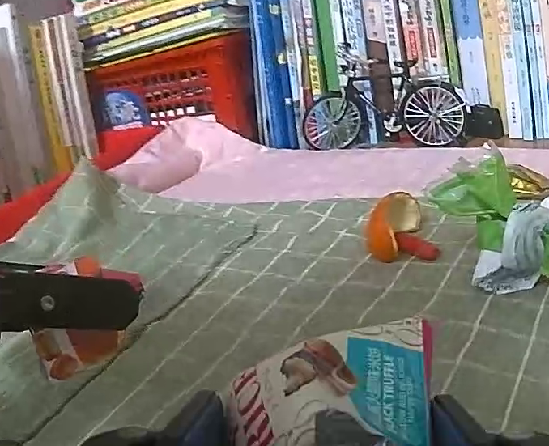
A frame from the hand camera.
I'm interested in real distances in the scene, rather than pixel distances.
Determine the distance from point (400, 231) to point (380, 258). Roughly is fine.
1 inch
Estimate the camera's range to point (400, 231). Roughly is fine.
15 inches
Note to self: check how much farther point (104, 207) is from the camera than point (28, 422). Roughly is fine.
9 inches
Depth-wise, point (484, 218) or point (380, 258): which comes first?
Point (484, 218)
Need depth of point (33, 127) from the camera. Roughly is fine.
26 inches
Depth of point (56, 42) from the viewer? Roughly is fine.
27 inches
